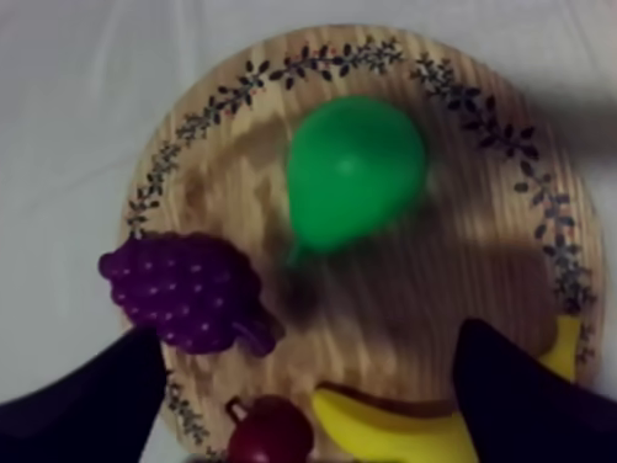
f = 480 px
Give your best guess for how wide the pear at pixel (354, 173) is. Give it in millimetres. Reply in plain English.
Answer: A gripper closing on the pear at pixel (354, 173) needs an opening of about 63 mm.
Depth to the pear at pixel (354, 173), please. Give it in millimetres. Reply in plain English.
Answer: The camera sees the pear at pixel (354, 173) at a depth of 199 mm.
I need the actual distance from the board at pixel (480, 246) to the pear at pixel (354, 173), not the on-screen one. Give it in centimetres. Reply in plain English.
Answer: In the real scene, the board at pixel (480, 246) and the pear at pixel (354, 173) are separated by 7.9 cm, point to point.
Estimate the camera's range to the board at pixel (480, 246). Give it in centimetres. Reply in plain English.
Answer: From the viewpoint of this photo, the board at pixel (480, 246) is 23.0 cm away.
